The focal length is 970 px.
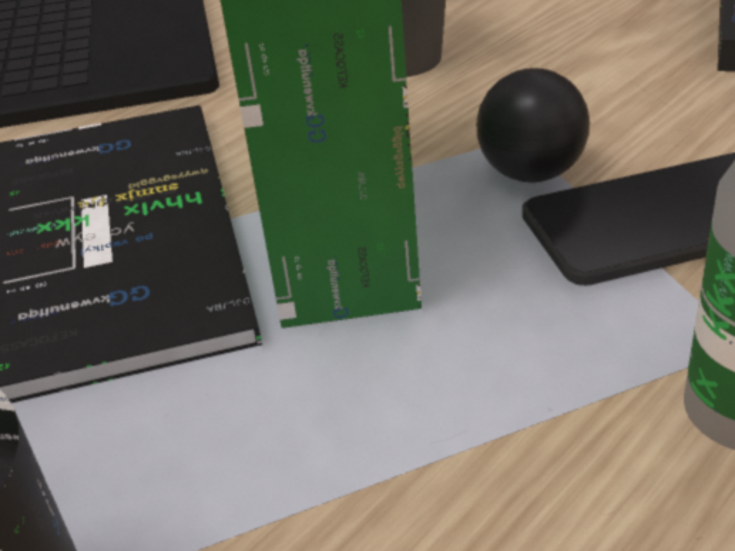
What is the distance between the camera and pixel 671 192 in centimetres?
48.4

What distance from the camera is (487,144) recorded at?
495 mm

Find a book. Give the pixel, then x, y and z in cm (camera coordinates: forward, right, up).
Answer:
(86, 255), at (47.9, -13.7, 1.0)

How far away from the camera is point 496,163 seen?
49.8 cm

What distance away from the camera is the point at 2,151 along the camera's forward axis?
0.57m

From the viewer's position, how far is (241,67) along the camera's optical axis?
36.1 centimetres

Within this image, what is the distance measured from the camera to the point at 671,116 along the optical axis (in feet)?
1.84

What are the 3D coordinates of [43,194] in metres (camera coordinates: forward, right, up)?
(0.528, -0.174, 0.044)

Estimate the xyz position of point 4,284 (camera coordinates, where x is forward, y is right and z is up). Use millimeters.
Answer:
(466, -172, -4)

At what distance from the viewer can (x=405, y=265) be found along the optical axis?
42.5 centimetres

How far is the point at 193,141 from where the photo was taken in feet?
1.84
